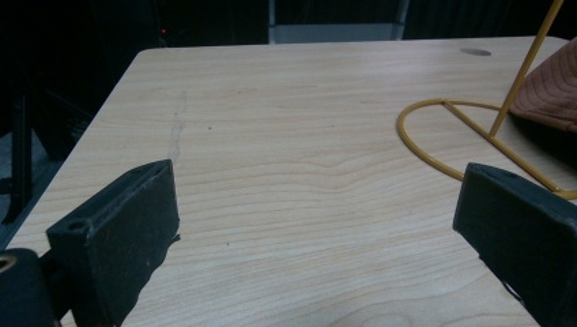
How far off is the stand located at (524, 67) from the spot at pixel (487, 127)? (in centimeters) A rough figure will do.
7

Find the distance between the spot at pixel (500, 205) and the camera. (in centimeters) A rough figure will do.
8

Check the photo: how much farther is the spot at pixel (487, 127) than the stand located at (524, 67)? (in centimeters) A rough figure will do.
6

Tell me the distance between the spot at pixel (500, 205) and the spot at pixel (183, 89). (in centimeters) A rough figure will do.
34

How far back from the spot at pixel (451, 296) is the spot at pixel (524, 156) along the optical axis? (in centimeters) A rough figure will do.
10

